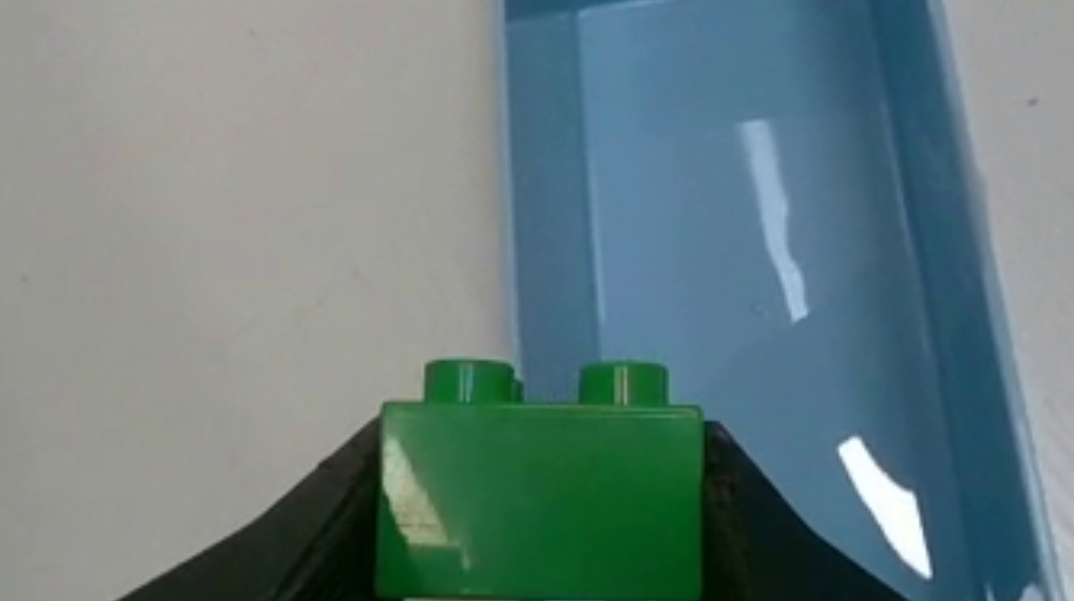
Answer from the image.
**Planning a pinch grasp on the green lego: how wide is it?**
about 1.9 centimetres

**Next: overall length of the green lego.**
about 3.2 centimetres

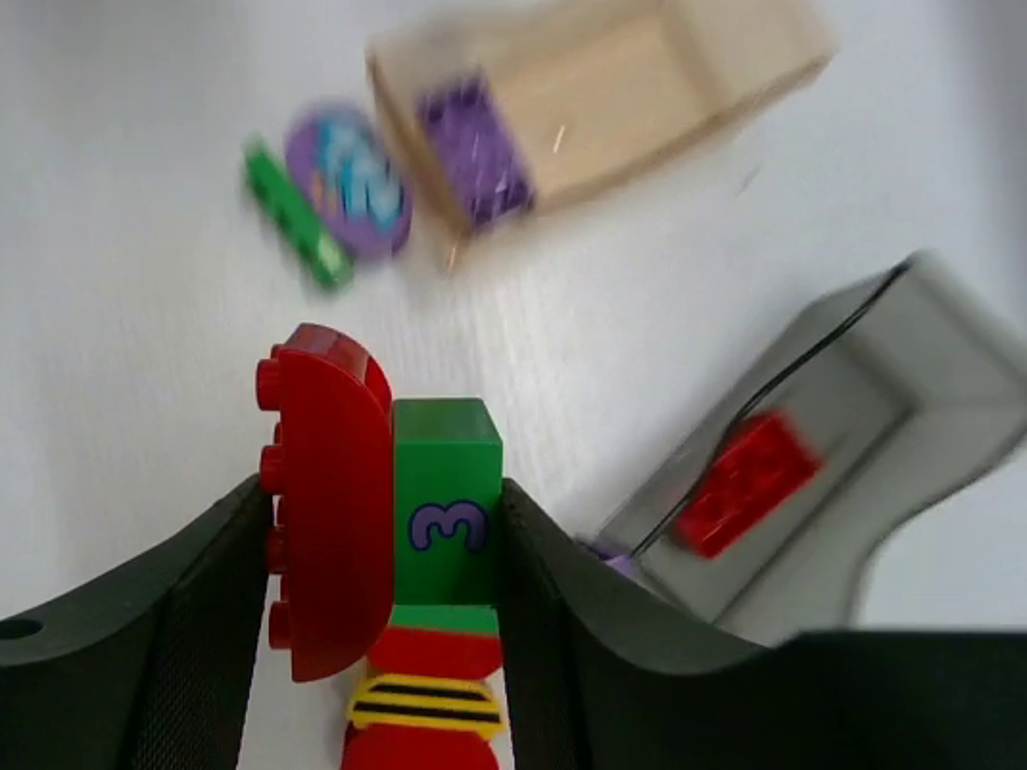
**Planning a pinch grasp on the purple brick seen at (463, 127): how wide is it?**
about 3.2 centimetres

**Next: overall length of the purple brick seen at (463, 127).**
about 6.1 centimetres

